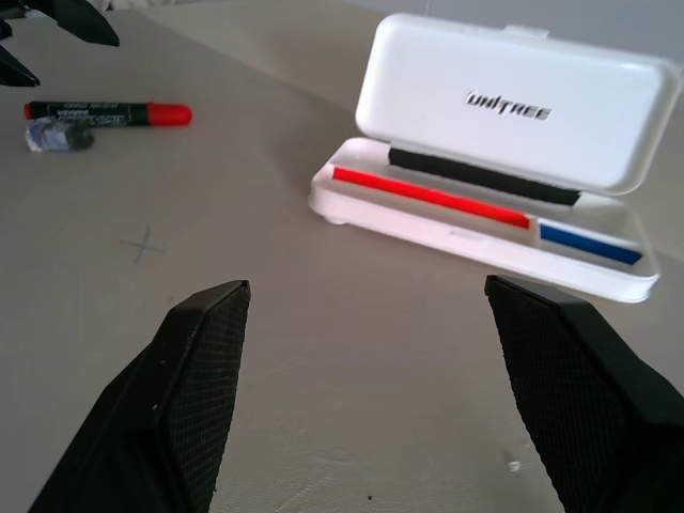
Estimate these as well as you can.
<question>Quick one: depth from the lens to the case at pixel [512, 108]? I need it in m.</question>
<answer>~0.257 metres</answer>
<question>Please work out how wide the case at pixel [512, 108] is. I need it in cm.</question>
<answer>~18.1 centimetres</answer>
